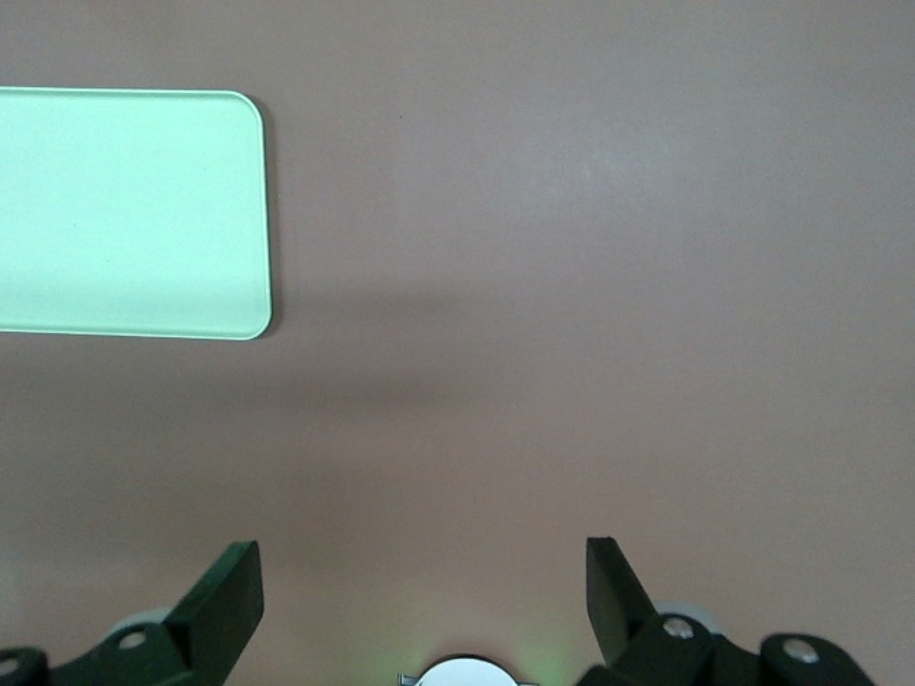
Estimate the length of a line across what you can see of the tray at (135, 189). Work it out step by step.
Physical size ~ 26.8 cm
Edges: (133, 334), (138, 90)
Size in pixels = sqrt((138 - 133)**2 + (334 - 90)**2) = 244 px
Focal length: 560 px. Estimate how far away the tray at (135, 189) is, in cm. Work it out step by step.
Distance from the camera = focal length * physical size / size in pixels = 560 * 26.8 / 244 = 61.5 cm
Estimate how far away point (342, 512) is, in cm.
68.0
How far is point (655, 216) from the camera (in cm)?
58.5
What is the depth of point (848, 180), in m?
0.566
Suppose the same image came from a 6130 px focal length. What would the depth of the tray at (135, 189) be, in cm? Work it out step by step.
Distance from the camera = focal length * physical size / size in pixels = 6130 * 26.8 / 244 = 673.3 cm
